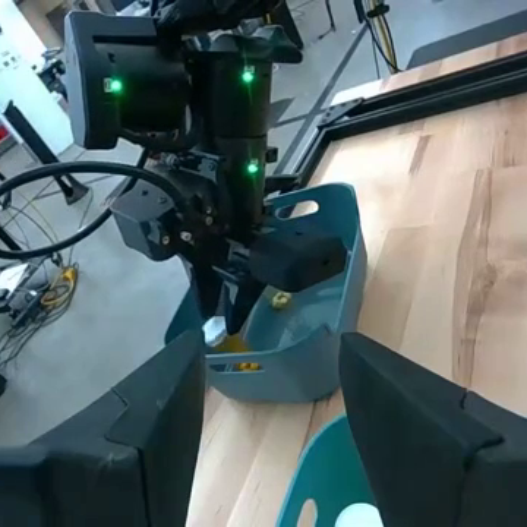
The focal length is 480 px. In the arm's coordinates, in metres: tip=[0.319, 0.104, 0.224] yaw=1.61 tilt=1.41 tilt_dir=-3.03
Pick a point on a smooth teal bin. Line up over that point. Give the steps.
Smooth teal bin: pixel (330, 482)
Spot straight below the gripper: below the image
Error right in the image ≈ -0.031 m
Error up in the image ≈ 0.078 m
Image right, in the arm's axes = (cos(yaw), sin(yaw)) = (cos(1.61), sin(1.61)) = (-0.039, 0.999)
Image up, in the arm's axes = (-sin(yaw), cos(yaw)) = (-0.999, -0.039)
Move = error right × image right + error up × image up = -0.031 × (-0.039, 0.999) + 0.078 × (-0.999, -0.039) = (-0.077, -0.034) m
New position = tip + move = (0.319, 0.104) + (-0.077, -0.034) = (0.242, 0.070) m
Distance to move = √((-0.077)² + (-0.034)²) = 0.084 m
Lined up to begin with (within 0.02 m)? 0.084 ≥ 0.02, so no
